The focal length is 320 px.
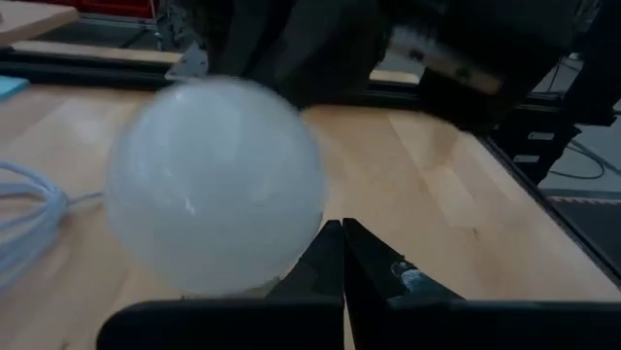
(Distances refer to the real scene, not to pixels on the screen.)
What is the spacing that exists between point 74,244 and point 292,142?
22.2 centimetres

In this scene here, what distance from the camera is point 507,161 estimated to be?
39.5 cm

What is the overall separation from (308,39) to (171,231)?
8.4 cm

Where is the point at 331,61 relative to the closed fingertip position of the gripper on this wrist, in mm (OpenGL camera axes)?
(-2, 67, -21)

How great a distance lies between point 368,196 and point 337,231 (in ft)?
0.73

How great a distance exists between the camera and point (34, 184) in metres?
0.26

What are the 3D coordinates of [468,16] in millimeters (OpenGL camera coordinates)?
(52, 54, -105)

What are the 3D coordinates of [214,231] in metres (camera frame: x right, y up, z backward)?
(-0.028, -0.015, -0.089)

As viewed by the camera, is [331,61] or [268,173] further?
[331,61]

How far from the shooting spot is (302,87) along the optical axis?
0.433 ft

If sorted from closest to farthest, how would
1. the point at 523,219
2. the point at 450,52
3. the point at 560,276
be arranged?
the point at 450,52 → the point at 560,276 → the point at 523,219

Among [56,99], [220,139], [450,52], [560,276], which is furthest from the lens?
[56,99]

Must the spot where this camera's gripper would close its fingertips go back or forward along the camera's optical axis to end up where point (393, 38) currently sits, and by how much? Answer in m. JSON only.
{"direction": "forward", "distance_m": 0.021}

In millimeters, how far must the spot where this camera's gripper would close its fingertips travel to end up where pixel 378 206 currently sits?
199

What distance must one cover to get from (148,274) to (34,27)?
729 millimetres

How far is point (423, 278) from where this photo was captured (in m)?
0.07

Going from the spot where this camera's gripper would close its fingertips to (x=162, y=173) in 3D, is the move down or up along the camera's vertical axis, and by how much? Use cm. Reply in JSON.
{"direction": "up", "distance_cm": 2.0}

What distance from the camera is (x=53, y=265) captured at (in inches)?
8.39

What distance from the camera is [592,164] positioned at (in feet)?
6.63

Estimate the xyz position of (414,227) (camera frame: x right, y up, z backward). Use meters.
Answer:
(0.092, -0.044, -0.284)

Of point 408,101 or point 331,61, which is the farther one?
point 408,101

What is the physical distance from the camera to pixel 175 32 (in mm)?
3121

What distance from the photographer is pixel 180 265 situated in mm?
89

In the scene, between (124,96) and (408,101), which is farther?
(408,101)

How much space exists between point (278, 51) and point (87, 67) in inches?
18.35

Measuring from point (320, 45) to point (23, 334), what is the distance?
225mm

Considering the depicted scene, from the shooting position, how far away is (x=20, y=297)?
19.4 centimetres
